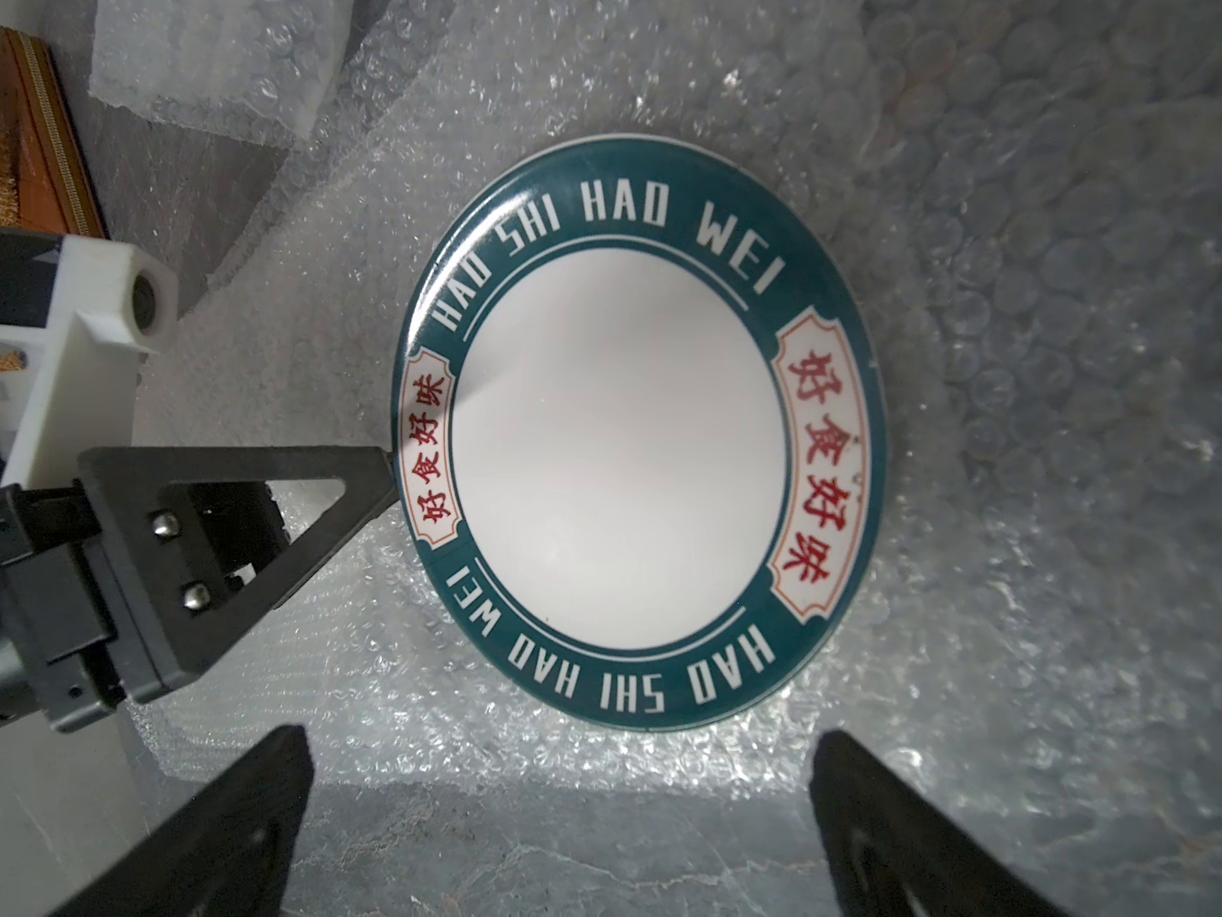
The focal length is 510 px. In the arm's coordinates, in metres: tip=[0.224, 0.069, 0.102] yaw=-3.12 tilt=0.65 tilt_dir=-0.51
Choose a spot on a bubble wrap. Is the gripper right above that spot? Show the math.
Bubble wrap: pixel (1075, 651)
Going straight down, the gripper lands at: (720, 594)
Error right in the picture ≈ 0.084 m
Error up in the picture ≈ 0.004 m
Picture right, in the arm's axes = (cos(yaw), sin(yaw)) = (cos(-3.12), sin(-3.12)) = (-1.000, -0.022)
Picture up, in the arm's axes = (-sin(yaw), cos(yaw)) = (0.022, -1.000)
Move = error right × picture right + error up × picture up = 0.084 × (-1.000, -0.022) + 0.004 × (0.022, -1.000) = (-0.084, -0.006) m
New position = tip + move = (0.224, 0.069) + (-0.084, -0.006) = (0.140, 0.063) m
Distance to move = √((-0.084)² + (-0.006)²) = 0.084 m
Lined up (within 0.02 m)? 0.084 ≥ 0.02, so no
